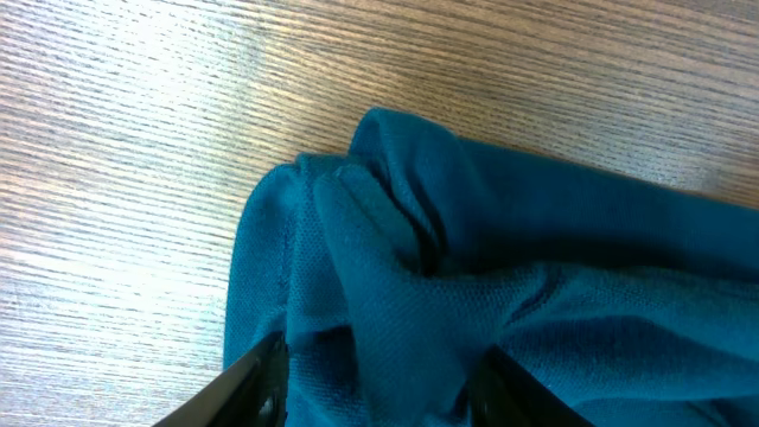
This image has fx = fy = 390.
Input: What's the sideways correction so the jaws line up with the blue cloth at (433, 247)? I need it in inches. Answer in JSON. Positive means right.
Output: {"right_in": 0.7}
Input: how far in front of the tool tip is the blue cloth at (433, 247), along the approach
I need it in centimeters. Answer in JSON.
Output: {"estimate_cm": 3.4}
